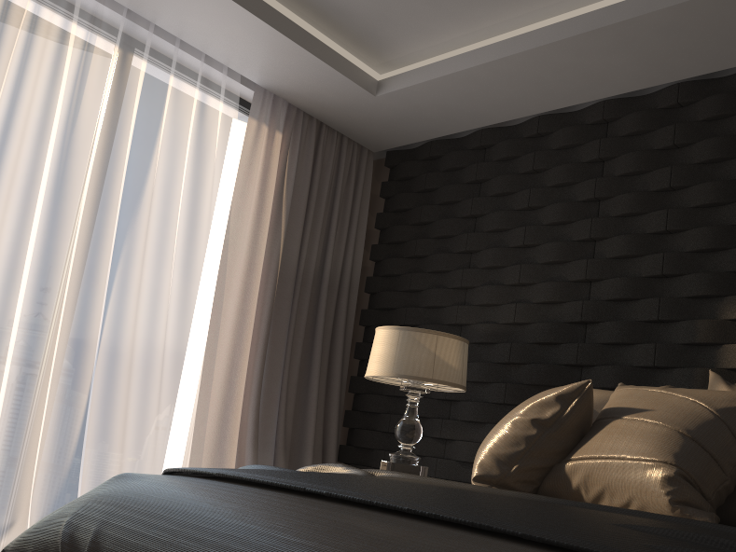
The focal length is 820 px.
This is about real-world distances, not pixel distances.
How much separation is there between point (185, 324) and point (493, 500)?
8.72 ft

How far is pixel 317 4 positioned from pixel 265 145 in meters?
0.92

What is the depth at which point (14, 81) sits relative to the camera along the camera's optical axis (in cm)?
361

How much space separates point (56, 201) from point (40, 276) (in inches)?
12.8

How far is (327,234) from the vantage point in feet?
16.1

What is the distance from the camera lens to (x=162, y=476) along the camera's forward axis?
220 centimetres

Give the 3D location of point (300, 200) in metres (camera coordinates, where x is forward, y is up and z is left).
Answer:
(4.69, 0.42, 0.37)

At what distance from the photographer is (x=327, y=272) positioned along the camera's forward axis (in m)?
4.78

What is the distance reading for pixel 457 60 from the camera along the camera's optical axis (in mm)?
3926

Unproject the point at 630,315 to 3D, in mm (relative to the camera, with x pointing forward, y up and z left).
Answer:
(3506, -174, -1152)

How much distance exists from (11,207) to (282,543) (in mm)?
2549

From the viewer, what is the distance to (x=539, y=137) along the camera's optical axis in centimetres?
421

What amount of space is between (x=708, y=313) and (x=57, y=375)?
2.78 meters

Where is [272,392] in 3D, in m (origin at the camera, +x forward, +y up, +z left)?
(4.45, -0.62, 0.50)

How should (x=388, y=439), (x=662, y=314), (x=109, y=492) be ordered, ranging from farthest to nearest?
(x=388, y=439) → (x=662, y=314) → (x=109, y=492)

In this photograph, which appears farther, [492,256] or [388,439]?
[388,439]

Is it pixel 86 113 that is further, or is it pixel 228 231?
pixel 228 231

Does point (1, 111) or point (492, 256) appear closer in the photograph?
point (1, 111)

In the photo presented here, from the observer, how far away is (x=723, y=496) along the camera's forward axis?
2.10m

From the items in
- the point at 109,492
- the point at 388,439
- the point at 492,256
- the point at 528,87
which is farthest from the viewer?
the point at 388,439

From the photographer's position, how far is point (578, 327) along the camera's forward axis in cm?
371

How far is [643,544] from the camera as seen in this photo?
128 cm

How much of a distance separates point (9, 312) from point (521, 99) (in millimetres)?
2487
